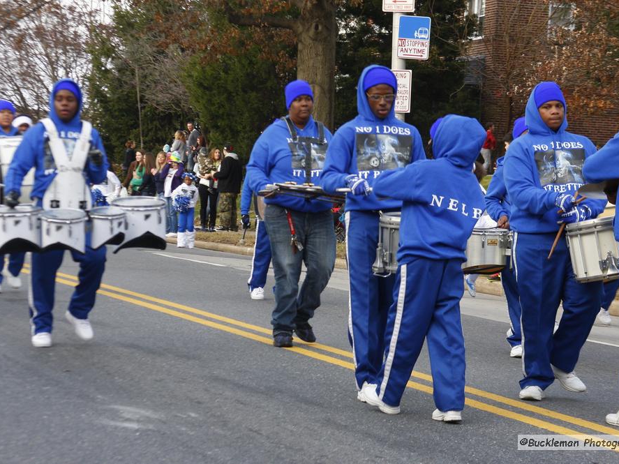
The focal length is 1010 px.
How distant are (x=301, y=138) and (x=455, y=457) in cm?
374

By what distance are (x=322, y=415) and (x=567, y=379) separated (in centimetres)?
191

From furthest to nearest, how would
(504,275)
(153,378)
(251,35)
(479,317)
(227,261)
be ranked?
(251,35) > (227,261) > (479,317) > (504,275) > (153,378)

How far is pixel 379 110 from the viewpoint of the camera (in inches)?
268

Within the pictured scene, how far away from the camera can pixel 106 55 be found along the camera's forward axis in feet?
128

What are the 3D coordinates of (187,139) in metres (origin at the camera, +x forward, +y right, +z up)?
(33.57, -4.05, 3.05)

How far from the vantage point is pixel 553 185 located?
6993 millimetres

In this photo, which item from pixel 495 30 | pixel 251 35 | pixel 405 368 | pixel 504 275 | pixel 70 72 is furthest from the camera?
pixel 70 72

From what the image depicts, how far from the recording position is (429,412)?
21.3ft

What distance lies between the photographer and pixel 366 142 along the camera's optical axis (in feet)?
22.3

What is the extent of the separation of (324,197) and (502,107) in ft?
81.0

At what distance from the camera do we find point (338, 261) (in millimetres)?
17577

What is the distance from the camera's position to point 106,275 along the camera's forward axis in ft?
44.9

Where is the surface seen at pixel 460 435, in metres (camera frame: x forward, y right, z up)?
(5.96, 0.89, -1.20)

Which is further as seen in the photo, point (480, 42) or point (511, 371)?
point (480, 42)

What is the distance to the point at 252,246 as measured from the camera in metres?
19.9

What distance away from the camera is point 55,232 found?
745cm

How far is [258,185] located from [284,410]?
7.51 feet

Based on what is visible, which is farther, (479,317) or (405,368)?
(479,317)

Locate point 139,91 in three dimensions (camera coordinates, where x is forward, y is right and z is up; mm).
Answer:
(37855, -6366, 5244)

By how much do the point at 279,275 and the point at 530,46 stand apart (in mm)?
21474

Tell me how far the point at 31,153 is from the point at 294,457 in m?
3.69

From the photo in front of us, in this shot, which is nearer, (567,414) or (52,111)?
(567,414)
